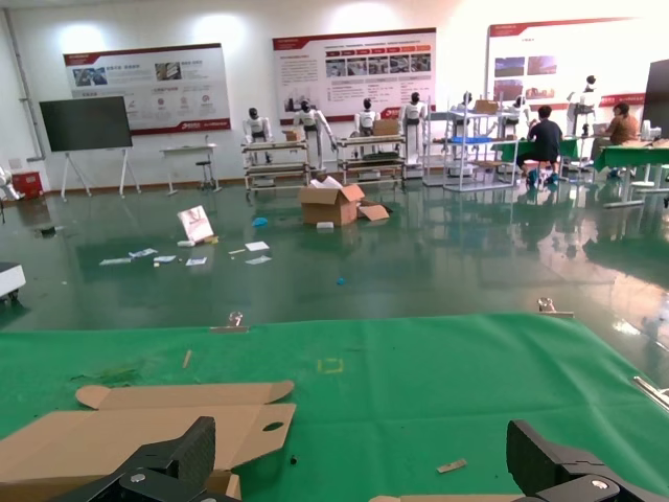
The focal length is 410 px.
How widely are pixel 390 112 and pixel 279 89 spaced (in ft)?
5.91

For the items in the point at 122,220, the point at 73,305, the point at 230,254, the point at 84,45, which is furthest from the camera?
the point at 84,45

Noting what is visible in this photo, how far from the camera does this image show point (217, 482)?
378 mm

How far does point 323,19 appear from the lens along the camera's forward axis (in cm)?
615.5

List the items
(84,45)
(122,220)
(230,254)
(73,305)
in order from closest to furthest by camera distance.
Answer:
(73,305), (230,254), (122,220), (84,45)

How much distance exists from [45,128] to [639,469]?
7801 millimetres

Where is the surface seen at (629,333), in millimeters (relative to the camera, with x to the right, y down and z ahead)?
(1711, 465, 2365)

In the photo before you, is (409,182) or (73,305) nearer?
(73,305)

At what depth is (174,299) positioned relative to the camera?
298.3cm

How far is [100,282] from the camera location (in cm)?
333.4

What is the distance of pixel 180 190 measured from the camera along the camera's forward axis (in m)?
6.86

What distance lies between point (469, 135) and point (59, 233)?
571.3 cm

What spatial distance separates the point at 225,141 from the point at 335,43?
2310mm

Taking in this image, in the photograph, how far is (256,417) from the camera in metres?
0.50

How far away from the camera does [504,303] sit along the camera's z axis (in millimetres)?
2778

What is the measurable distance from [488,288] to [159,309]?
93.47 inches

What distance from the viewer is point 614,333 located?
7.780ft

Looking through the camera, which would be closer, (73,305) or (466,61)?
(73,305)

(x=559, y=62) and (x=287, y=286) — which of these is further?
(x=559, y=62)

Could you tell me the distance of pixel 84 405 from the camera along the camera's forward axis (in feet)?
1.86

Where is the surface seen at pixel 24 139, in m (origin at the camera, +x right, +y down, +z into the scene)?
(-4.737, -1.729, 6.142)

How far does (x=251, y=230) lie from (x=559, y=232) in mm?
3330

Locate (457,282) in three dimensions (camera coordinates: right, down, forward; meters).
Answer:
(0.918, 0.224, 3.120)
